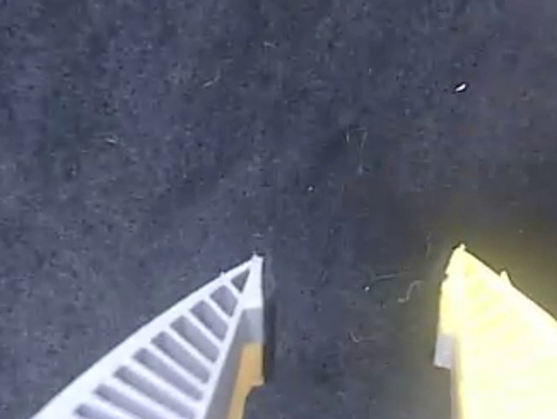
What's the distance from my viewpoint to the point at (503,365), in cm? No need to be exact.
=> 10 centimeters
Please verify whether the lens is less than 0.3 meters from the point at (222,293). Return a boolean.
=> true
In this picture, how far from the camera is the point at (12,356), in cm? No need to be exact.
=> 17 centimeters
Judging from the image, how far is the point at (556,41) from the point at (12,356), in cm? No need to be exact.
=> 13 centimeters
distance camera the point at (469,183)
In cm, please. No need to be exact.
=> 15 centimeters
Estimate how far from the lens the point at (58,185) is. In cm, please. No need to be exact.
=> 16 centimeters
